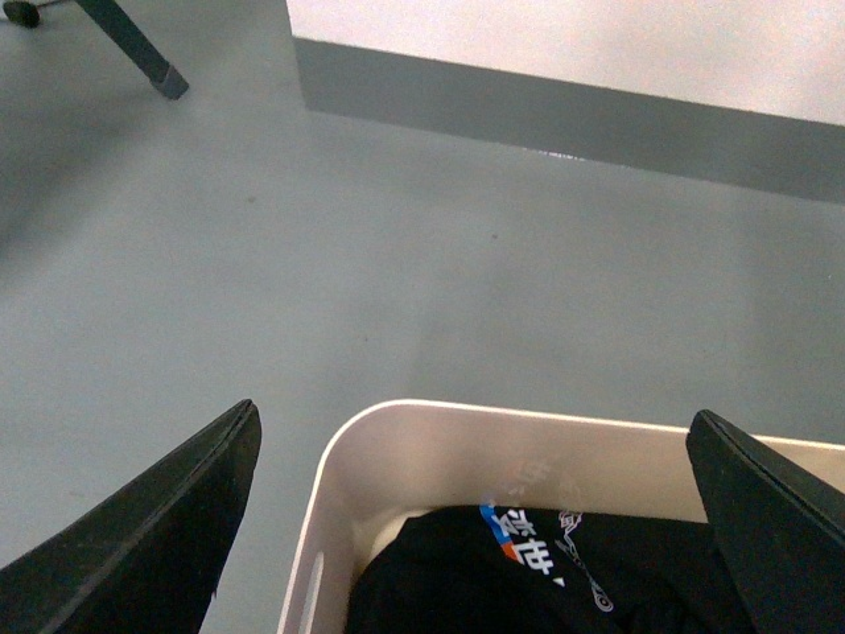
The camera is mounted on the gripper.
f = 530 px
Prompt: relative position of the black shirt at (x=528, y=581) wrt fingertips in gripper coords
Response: 0.080 metres right, 0.339 metres down, 0.193 metres forward

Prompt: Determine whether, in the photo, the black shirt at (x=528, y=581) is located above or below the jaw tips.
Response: below

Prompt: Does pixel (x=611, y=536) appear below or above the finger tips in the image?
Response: below

